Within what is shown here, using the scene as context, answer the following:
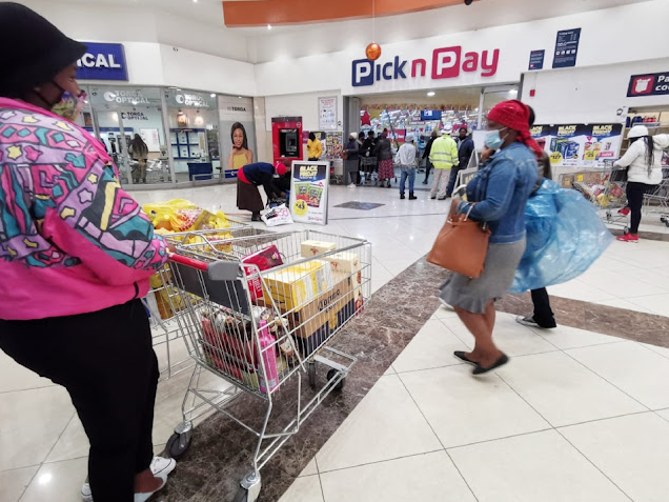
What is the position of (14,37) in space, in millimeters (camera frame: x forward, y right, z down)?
(830, -772, -515)

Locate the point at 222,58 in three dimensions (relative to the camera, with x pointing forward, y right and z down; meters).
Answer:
(11.09, -3.57, -6.12)

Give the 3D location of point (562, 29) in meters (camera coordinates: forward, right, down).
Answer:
(7.85, 5.03, -4.89)

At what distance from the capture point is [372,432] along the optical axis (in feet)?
6.01

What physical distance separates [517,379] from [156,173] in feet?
36.7

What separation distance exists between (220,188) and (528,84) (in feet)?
28.9

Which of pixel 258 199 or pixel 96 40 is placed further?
pixel 96 40

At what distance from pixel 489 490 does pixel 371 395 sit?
73 centimetres

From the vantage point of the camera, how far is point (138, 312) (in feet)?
3.67

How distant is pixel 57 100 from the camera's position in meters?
0.99

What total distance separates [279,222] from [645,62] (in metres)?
8.20

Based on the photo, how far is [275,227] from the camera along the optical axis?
5854 mm

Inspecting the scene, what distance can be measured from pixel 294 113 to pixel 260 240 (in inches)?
425

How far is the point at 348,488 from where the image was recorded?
1539mm

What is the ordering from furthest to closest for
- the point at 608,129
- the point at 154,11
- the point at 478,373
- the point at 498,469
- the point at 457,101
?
the point at 457,101 > the point at 154,11 > the point at 608,129 > the point at 478,373 > the point at 498,469

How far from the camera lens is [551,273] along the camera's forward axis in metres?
2.55

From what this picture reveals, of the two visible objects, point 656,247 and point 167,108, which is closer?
point 656,247

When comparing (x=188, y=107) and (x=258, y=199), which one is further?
(x=188, y=107)

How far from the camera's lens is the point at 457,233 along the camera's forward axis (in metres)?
1.97

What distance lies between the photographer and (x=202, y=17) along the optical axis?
33.1 ft

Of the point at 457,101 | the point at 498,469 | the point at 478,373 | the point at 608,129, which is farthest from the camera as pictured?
the point at 457,101

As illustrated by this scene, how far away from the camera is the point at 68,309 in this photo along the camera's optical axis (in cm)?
92

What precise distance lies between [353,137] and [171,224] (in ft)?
30.4
